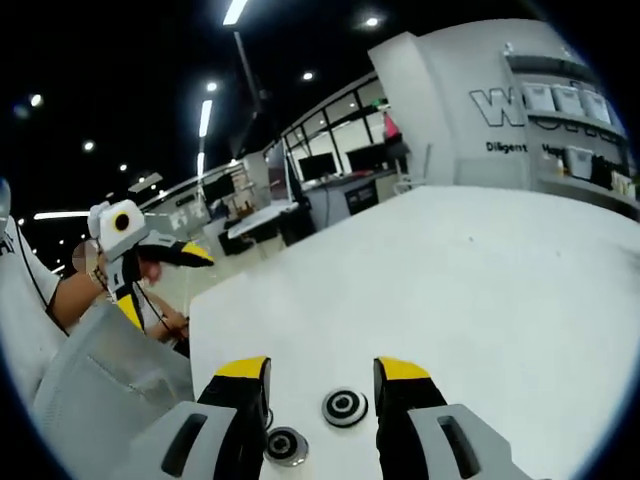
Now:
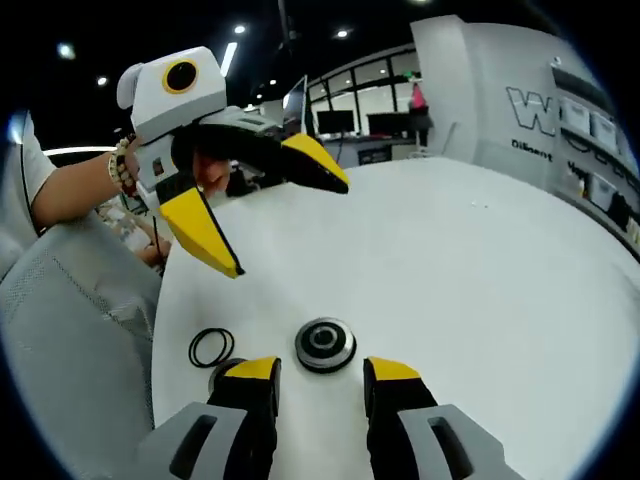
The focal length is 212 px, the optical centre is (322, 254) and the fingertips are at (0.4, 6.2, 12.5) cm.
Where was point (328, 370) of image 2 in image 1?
[348, 425]
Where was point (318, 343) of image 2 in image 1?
[339, 407]
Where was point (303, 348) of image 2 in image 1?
[328, 411]
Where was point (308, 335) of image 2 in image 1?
[331, 402]
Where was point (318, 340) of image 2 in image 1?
[339, 405]
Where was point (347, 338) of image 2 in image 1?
[360, 401]
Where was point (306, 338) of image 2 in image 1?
[330, 404]
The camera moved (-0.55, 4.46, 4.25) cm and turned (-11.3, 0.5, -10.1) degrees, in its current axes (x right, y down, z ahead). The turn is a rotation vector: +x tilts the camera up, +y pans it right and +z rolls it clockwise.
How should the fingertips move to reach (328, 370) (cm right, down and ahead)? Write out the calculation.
Same point in image 1: (348, 425)
Lens distortion: too large to triangulate
Depth by eye ≈ 12.6 cm
Right of the camera ≈ 0.4 cm
Down from the camera ≈ 7.7 cm
Offset = (right, down, depth) - fingertips = (0.4, 7.7, 12.6) - (0.4, 6.2, 12.5) = (0.0, 1.5, 0.1) cm
Would closing now pinch that exact spot? maybe
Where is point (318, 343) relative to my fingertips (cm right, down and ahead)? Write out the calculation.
Same point in image 1: (339, 407)
Lens distortion: too large to triangulate
Depth by eye ≈ 13.3 cm
Right of the camera ≈ -0.3 cm
Down from the camera ≈ 5.9 cm
Offset = (right, down, depth) - fingertips = (-0.3, 5.9, 13.3) - (0.4, 6.2, 12.5) = (-0.7, -0.3, 0.8) cm
Would closing now pinch that exact spot? maybe
